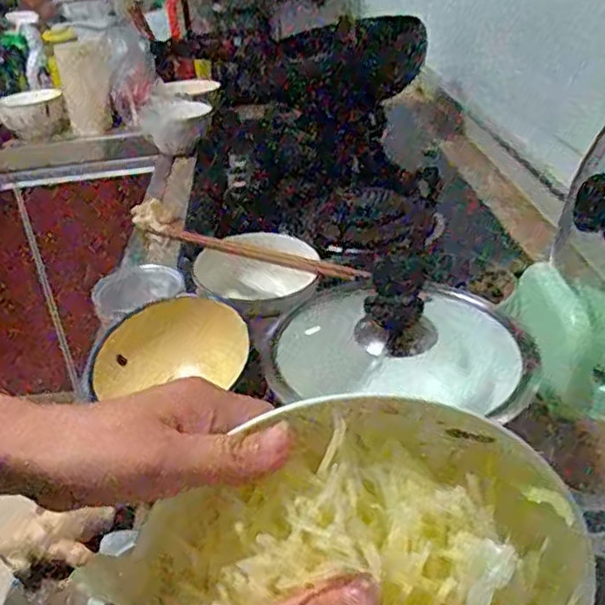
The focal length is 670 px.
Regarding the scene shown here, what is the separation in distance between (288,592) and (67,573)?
0.835 ft

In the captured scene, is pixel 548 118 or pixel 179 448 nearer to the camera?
pixel 179 448

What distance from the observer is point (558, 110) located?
0.761m

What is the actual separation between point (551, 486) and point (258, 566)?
11.9 centimetres

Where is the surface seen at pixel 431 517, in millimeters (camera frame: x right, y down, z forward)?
(49, 83, 259)

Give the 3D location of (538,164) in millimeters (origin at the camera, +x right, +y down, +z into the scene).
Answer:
(281, -165, 837)

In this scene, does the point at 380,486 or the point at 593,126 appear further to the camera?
the point at 593,126

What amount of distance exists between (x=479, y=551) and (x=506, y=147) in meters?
0.728

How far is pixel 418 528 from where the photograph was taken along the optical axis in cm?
25.7

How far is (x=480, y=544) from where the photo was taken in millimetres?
253

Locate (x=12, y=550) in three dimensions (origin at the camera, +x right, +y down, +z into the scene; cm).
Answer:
(-19.7, 16.9, 43.3)

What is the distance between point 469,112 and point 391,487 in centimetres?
75.6

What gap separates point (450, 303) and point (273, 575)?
328mm

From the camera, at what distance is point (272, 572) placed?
9.87 inches

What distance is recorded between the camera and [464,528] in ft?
0.851

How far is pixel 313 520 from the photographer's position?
24.6 cm

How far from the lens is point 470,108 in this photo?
2.985 ft

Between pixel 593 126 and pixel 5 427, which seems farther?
pixel 593 126

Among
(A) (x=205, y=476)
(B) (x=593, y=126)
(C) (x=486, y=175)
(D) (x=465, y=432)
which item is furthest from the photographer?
(C) (x=486, y=175)

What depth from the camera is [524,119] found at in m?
0.835

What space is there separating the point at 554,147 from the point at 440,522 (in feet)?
2.140

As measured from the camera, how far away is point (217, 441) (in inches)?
10.02

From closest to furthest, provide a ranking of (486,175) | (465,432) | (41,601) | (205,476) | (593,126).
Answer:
(205,476)
(465,432)
(41,601)
(593,126)
(486,175)
